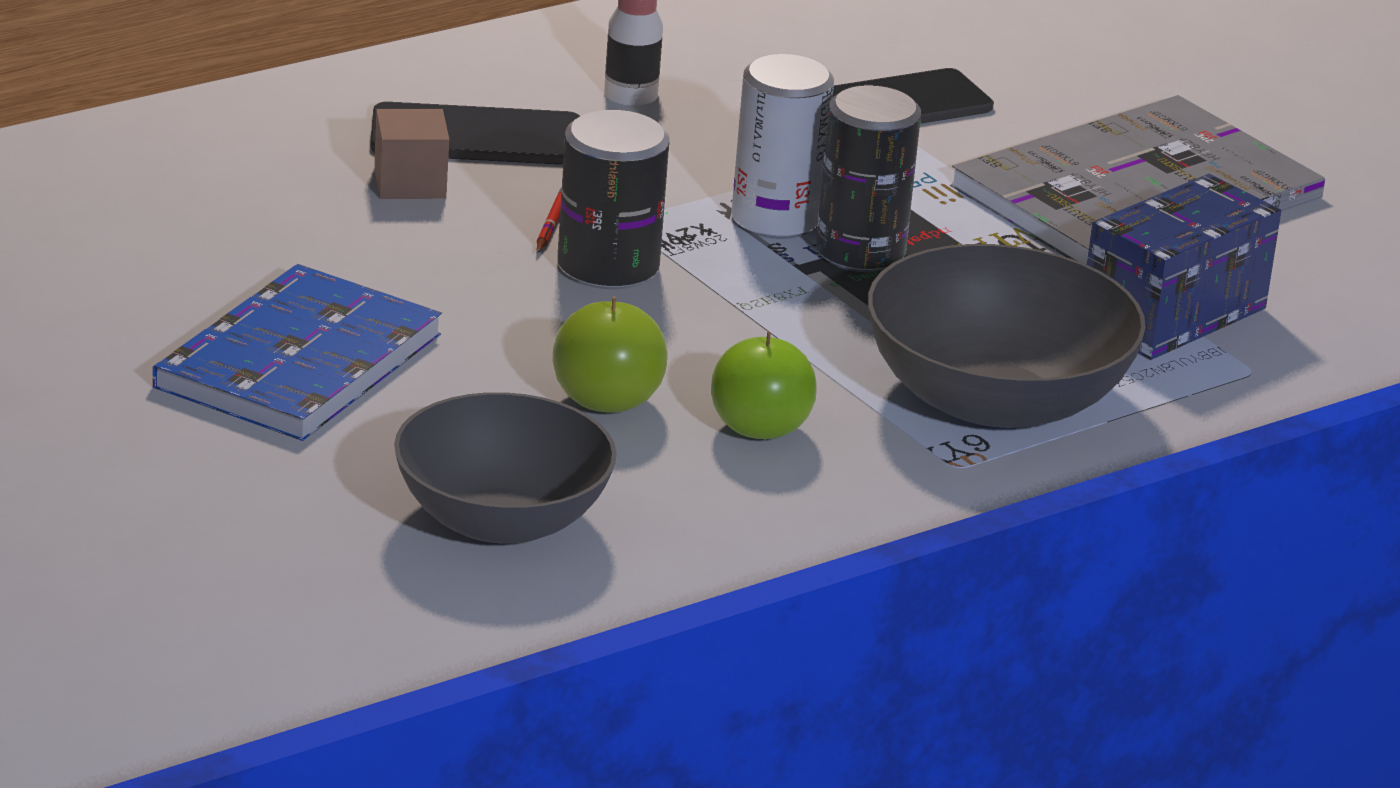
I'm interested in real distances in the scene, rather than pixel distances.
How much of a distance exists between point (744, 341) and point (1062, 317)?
0.846 feet

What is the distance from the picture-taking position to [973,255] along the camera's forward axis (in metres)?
3.02

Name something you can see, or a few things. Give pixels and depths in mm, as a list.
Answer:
- book (297, 351): 2927 mm
- bowl (1004, 332): 3026 mm

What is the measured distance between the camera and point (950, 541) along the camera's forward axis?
240.3cm

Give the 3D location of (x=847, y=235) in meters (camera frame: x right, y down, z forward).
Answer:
(0.106, -0.114, 3.101)

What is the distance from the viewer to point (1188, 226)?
303.8cm

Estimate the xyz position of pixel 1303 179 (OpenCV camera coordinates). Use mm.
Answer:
(457, -163, 3260)

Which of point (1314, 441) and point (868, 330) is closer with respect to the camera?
point (1314, 441)

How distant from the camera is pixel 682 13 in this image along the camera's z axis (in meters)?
3.48

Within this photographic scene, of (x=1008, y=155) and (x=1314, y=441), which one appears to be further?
(x=1008, y=155)

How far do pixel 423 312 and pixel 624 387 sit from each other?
18.2cm

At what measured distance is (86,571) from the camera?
8.876ft

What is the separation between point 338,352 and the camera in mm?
2930

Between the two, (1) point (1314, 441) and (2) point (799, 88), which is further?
(2) point (799, 88)

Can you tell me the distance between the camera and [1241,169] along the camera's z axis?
3267 millimetres

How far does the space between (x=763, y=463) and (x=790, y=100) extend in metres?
0.34

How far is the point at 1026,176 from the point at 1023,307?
0.23 meters

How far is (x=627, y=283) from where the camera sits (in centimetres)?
306.6
